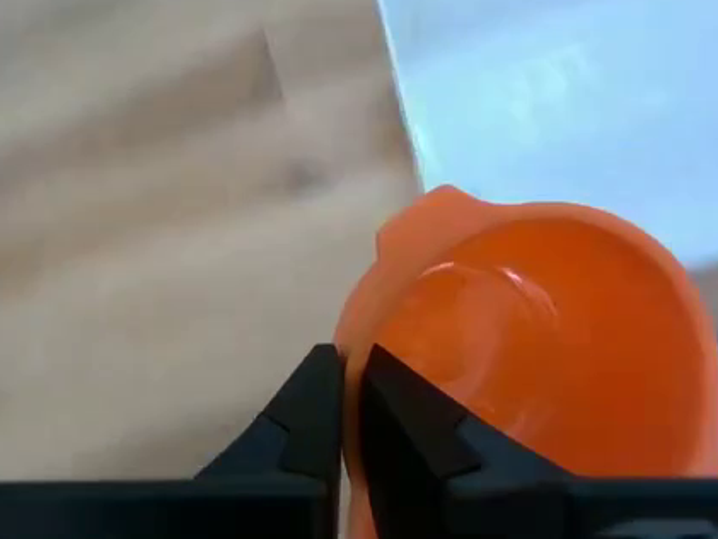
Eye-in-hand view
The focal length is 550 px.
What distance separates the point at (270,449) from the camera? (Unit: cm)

Approx. 6.4 cm

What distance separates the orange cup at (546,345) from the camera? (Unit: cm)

Approx. 13.6 cm

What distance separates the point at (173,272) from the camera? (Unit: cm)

Approx. 26.4 cm

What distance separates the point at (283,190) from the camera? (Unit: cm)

Approx. 26.1 cm

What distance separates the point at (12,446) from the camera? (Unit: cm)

Approx. 26.8 cm

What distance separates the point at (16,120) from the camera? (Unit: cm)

Approx. 26.6 cm

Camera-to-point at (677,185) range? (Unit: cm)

Approx. 25.1 cm

